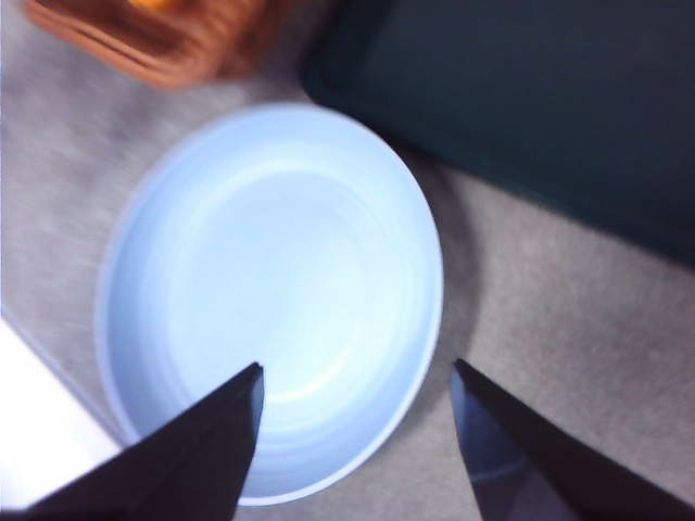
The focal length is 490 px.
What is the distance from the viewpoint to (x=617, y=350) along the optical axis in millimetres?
206

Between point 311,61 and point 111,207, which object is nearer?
point 311,61

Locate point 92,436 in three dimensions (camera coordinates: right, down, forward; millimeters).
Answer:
(-163, 111, 305)

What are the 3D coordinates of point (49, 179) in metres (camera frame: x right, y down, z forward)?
(-0.231, -0.060, 0.370)

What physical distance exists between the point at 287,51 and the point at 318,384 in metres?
0.206

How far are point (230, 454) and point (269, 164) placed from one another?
218 mm

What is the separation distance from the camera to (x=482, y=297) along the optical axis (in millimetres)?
232

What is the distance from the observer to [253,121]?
0.921 feet

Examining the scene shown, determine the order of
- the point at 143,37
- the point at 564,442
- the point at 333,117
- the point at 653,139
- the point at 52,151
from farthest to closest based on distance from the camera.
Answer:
the point at 52,151 > the point at 143,37 > the point at 333,117 > the point at 653,139 > the point at 564,442

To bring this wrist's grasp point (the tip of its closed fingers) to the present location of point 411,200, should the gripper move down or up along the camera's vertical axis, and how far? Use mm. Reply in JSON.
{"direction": "up", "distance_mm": 58}

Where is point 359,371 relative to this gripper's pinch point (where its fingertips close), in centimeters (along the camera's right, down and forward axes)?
(0.1, 2.7, 12.3)

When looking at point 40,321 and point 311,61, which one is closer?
point 311,61

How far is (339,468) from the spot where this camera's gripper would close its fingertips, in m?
0.112

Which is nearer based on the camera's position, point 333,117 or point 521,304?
point 521,304

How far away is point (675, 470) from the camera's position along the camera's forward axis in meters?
0.190

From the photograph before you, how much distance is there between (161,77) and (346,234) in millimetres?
128

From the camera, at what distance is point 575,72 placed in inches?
9.36

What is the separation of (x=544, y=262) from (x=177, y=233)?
0.214m

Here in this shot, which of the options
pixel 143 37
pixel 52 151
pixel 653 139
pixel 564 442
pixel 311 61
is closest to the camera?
pixel 564 442

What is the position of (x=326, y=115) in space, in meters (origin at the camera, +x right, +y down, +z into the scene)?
(-0.016, -0.076, 0.259)

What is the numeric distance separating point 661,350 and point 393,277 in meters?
0.120

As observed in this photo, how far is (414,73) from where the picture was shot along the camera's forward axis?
0.272 m

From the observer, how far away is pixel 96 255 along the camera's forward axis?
336 mm

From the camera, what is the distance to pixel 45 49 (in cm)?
40.9

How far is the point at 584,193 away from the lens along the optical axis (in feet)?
0.733

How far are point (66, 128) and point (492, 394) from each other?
39.2 centimetres

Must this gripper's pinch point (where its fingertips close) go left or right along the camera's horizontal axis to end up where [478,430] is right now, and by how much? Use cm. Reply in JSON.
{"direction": "right", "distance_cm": 2.4}
